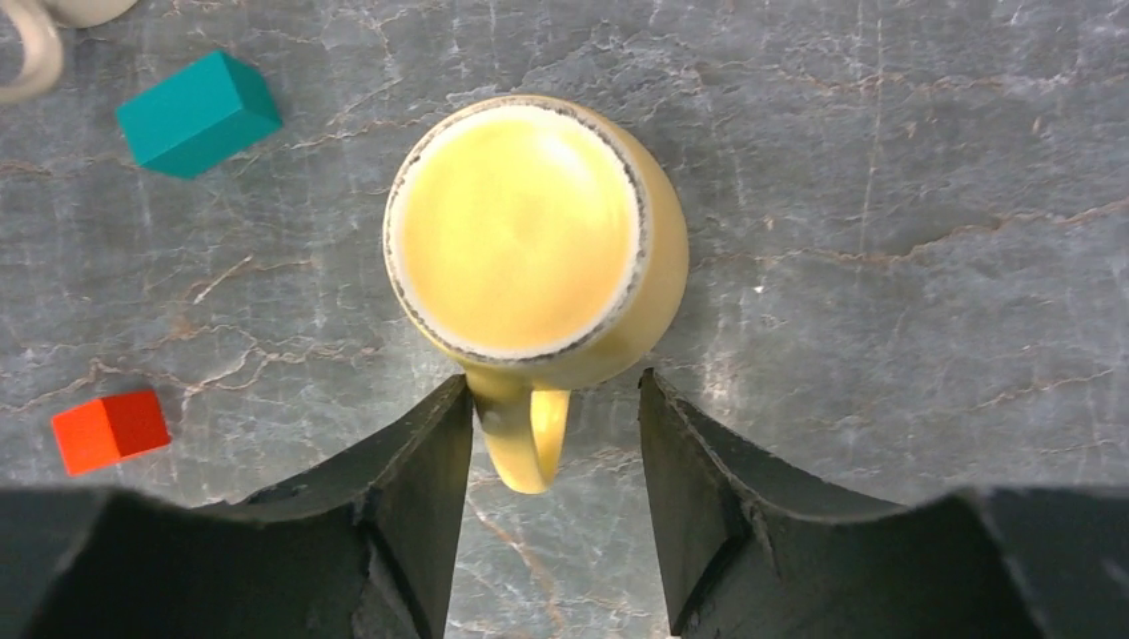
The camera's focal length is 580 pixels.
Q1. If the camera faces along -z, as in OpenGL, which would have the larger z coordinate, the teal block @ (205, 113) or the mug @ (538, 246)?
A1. the mug

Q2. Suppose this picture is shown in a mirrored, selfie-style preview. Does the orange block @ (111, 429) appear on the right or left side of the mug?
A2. right

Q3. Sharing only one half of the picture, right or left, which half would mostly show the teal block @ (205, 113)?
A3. left

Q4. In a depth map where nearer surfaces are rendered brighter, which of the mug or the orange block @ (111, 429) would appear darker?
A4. the orange block

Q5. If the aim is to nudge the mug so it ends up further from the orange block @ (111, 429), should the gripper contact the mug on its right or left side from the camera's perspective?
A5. left

